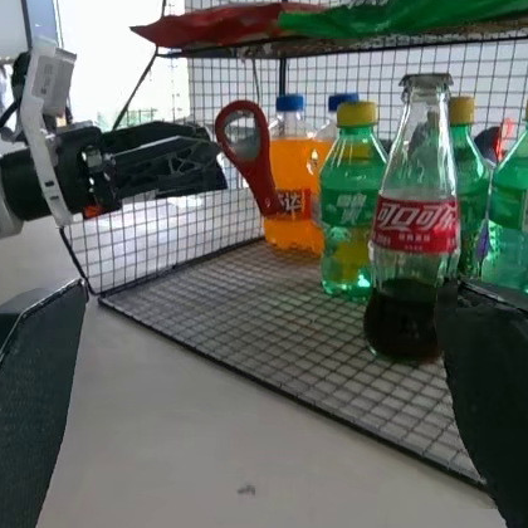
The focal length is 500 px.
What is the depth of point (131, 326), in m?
0.387
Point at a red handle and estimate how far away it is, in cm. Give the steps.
Pixel: (257, 171)
Edges: (236, 102), (255, 200)
Apparent size = √((255 − 236)² + (200 − 102)²) = 100 px
Physical size ≈ 7.5 cm
Distance = focal length × physical size ÷ apparent size = 500 × 7.5 ÷ 100 = 37.5 cm
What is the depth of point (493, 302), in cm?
8.1
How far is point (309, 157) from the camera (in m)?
0.483
